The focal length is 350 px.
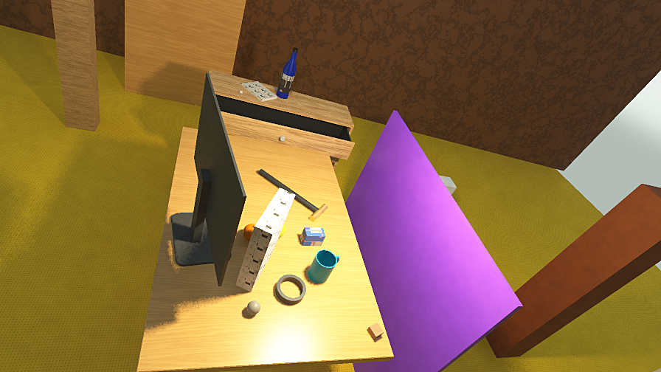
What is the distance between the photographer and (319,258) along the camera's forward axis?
1.235 meters

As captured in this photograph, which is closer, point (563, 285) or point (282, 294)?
point (282, 294)

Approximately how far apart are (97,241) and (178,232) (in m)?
1.008

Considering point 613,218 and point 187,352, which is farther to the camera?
point 613,218

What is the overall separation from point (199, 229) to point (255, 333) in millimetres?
364

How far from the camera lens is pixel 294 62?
203.6 centimetres

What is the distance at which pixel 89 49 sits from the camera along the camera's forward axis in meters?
2.086

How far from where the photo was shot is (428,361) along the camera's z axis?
1.310 m

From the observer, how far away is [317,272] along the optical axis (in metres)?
1.180

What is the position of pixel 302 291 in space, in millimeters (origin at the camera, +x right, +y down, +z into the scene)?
(-92, 344, 1145)

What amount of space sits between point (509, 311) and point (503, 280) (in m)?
0.091

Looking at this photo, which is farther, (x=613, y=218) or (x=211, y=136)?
(x=613, y=218)

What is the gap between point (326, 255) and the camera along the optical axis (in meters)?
1.225

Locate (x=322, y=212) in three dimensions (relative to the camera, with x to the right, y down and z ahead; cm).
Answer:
(-3.2, 11.3, 147.0)

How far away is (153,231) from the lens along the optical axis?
2.006 m

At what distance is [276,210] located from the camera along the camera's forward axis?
1.006 metres

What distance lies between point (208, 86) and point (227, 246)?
502mm
